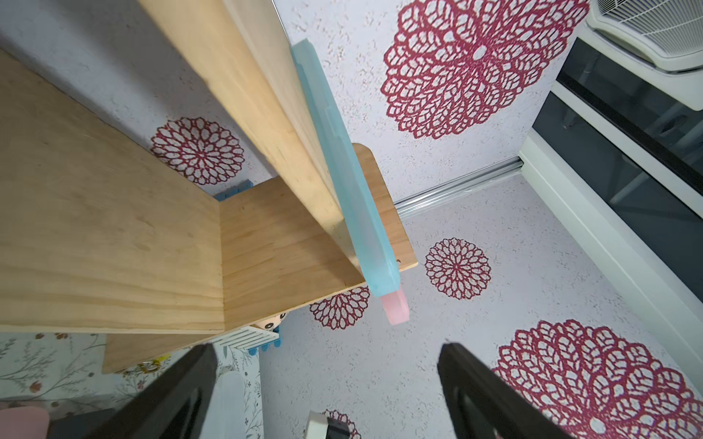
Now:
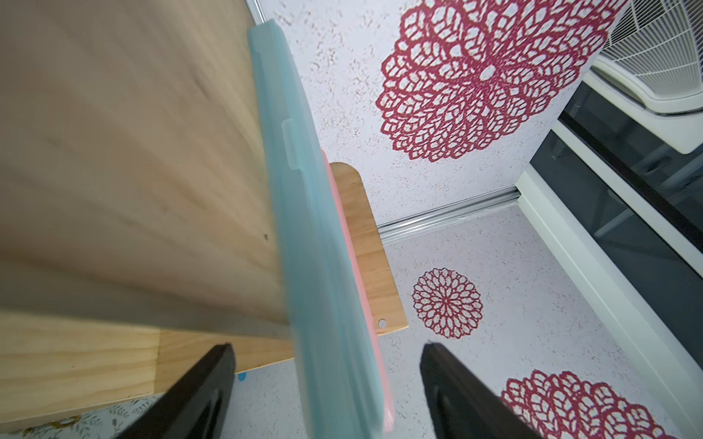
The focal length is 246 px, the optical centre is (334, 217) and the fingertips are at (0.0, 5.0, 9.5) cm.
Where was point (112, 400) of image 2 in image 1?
[200, 330]
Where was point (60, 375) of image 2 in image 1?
[170, 307]
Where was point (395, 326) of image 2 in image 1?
[408, 264]
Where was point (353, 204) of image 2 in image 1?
[370, 175]
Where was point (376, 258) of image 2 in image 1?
[390, 215]
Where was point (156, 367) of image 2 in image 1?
[223, 312]
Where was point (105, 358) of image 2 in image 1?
[193, 300]
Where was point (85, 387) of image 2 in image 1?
[184, 317]
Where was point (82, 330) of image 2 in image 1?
[178, 280]
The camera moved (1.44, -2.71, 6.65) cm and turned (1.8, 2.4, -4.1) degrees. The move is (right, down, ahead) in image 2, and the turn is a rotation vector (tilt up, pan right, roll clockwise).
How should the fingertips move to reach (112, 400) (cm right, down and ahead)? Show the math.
In image 1: (200, 330)
Lens distortion: small
With the camera's turn undone = (200, 330) rotated by (-1.8, -2.4, 4.1) degrees = (176, 332)
Shift in y = 332 - 400 = -68 px
Pixels from centre = 332 - 217 = 115 px
Depth = (focal length * move down - pixels from centre * move ahead) / shift = (246 * (-2.71) - 115 * 6.65) / (-68) = (-666.66 - 764.75) / (-68) = -1431.41 / (-68) = 21.1 cm
Right of the camera ≈ -19.1 cm
Down from the camera ≈ 14.8 cm
From the fingertips = (right, down, depth) - fingertips = (-19.1, 14.8, 21.1) - (0.0, 5.0, 9.5) = (-19.1, 9.8, 11.6) cm
Is that point where the fingertips would close? no
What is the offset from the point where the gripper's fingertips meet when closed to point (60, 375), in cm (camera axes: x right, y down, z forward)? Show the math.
In image 1: (170, 307)
Lens distortion: small
With the camera's turn undone = (170, 307) rotated by (-1.8, -2.4, 4.1) degrees = (146, 306)
Shift in x = 146 - 60 = 86 px
Pixels from centre = 146 - 334 = -188 px
Depth = (focal length * move right - pixels from centre * move ahead) / shift = (246 * 1.44 - (-188) * 6.65) / 86 = (354.24 - (-1250.2)) / 86 = 1604.44 / 86 = 18.7 cm
Right of the camera ≈ -20.9 cm
Down from the camera ≈ 11.4 cm
From the fingertips = (right, down, depth) - fingertips = (-20.9, 11.4, 18.7) - (0.0, 5.0, 9.5) = (-20.9, 6.4, 9.2) cm
Is that point where the fingertips would close? no
